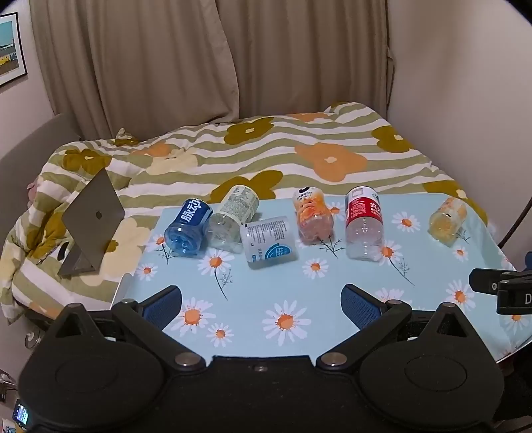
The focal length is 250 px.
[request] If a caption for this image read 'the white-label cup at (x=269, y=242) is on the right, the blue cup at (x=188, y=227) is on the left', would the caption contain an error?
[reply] No
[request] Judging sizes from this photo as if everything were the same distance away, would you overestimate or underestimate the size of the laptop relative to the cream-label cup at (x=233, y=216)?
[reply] Underestimate
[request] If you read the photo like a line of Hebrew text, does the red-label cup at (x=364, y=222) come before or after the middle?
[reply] Before
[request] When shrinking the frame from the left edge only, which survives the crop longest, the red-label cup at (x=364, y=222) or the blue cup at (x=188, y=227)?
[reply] The red-label cup
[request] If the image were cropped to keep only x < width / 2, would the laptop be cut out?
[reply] No
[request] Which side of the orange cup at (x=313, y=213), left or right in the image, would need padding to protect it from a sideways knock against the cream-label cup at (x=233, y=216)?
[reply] Left
